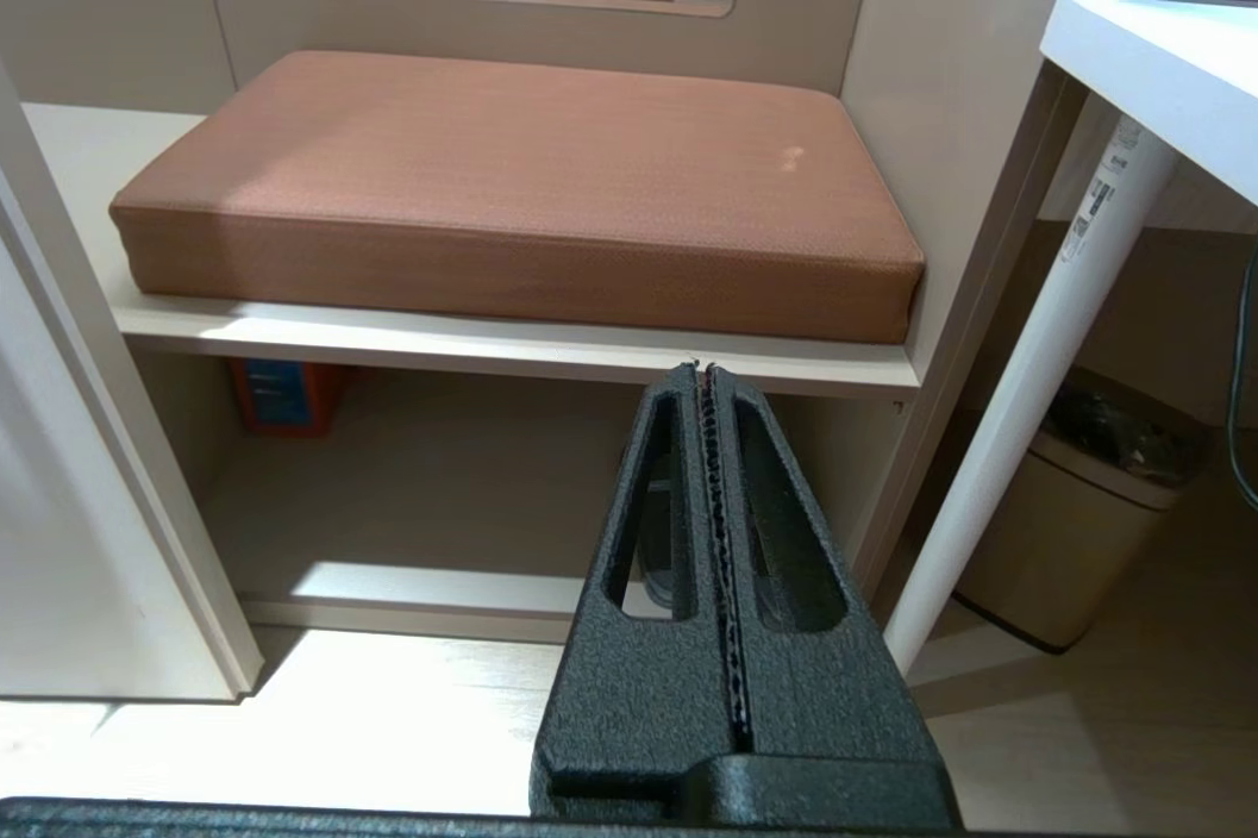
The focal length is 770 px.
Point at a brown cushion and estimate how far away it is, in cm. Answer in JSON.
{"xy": [517, 180], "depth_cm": 68.4}
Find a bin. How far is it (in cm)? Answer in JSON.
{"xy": [1100, 524], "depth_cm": 81.0}
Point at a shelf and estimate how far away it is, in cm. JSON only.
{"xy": [455, 345], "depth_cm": 65.5}
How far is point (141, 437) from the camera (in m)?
0.617
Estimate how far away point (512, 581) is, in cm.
91.2
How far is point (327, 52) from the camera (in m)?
0.924
